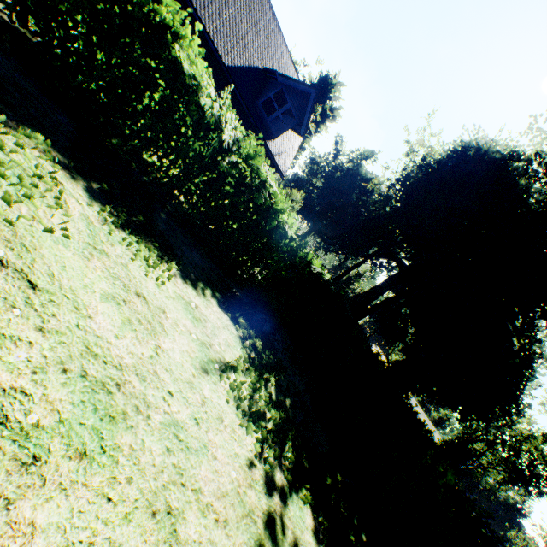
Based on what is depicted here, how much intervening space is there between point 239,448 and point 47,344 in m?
2.52

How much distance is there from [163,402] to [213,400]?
0.91 m

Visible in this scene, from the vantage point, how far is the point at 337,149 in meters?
60.5

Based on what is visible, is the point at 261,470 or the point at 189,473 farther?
the point at 261,470

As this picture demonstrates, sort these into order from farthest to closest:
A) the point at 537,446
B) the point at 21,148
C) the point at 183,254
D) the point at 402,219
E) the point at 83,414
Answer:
the point at 537,446 → the point at 402,219 → the point at 183,254 → the point at 21,148 → the point at 83,414

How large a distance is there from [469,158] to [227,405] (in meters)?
34.5

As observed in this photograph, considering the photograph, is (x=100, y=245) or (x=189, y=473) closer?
(x=189, y=473)

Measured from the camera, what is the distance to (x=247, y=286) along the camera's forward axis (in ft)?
28.0

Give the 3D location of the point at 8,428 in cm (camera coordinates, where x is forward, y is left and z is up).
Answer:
(160, 155, -91)

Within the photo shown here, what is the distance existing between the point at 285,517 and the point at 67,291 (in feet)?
12.2

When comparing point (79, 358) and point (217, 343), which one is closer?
point (79, 358)

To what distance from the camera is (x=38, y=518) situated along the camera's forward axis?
152 centimetres

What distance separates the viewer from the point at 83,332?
236cm

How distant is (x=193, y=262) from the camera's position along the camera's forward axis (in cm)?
560

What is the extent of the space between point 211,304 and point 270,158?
40.2 feet

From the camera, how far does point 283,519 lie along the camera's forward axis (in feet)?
11.2

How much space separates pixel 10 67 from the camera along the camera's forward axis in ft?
11.9

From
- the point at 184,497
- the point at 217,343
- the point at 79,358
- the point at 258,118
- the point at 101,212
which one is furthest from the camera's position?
the point at 258,118

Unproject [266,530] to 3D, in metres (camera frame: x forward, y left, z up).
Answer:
(3.02, 0.08, -2.84)

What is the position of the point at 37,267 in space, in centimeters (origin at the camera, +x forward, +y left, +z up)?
(230, 199, 5)

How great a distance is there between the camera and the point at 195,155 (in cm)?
536

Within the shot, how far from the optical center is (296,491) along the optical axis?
411 centimetres

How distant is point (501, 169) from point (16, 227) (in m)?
38.2
